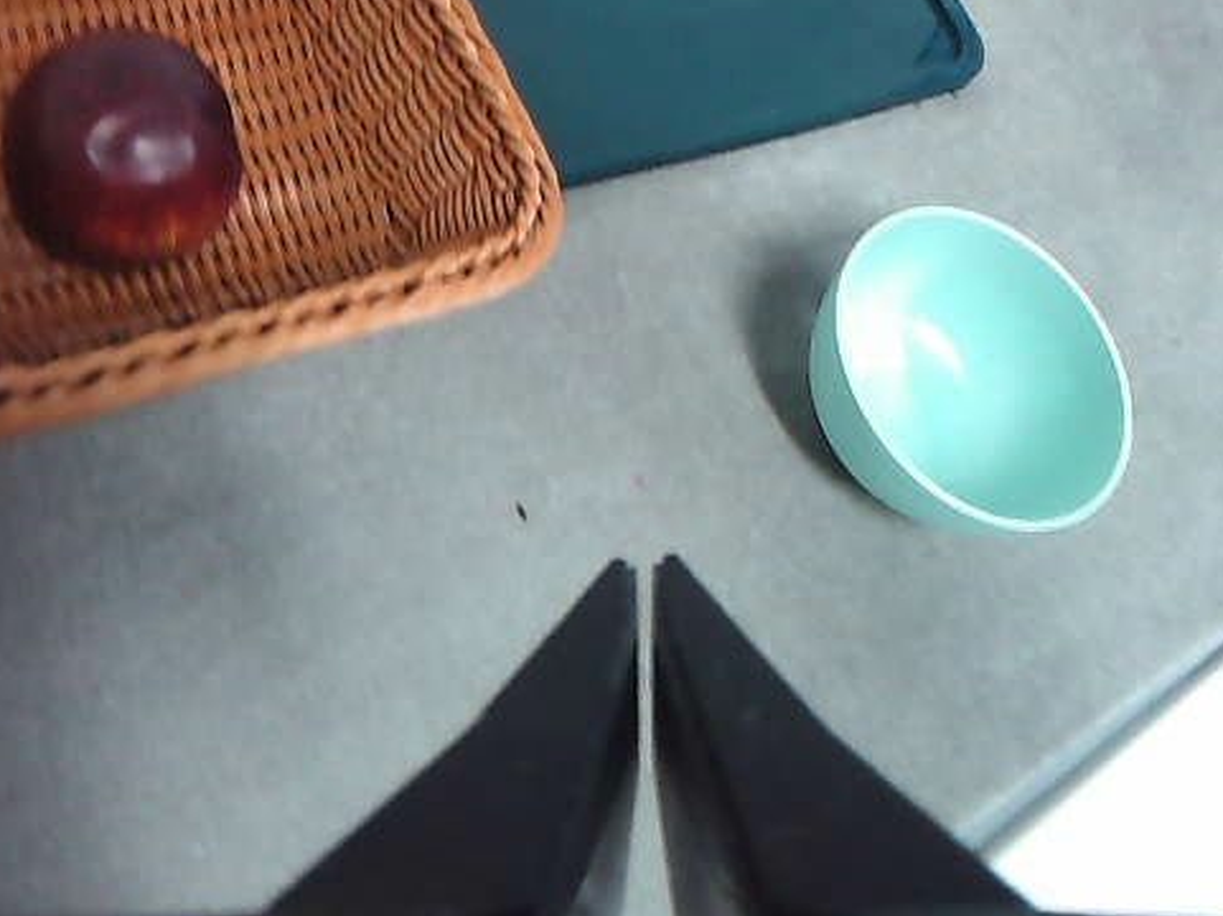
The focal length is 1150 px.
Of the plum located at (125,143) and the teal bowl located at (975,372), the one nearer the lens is the plum.
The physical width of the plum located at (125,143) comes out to 6.1 centimeters.
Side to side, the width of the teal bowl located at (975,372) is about 12.1 centimeters.
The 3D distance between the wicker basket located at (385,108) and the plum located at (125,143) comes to 9.9 centimeters.
